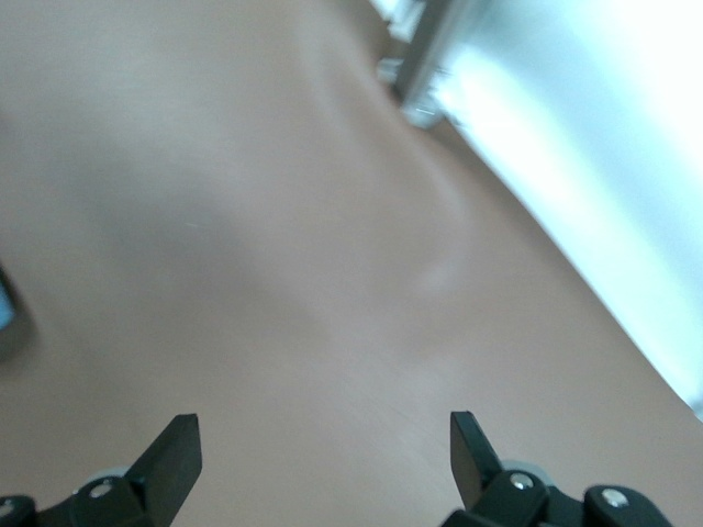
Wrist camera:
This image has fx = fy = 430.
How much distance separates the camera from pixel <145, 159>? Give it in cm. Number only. 42.4
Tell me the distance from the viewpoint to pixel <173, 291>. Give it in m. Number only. 0.415
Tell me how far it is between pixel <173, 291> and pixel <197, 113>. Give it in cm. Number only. 18.4
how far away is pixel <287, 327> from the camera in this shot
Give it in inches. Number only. 16.7
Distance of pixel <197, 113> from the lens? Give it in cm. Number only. 43.5
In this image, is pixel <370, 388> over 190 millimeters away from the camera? yes
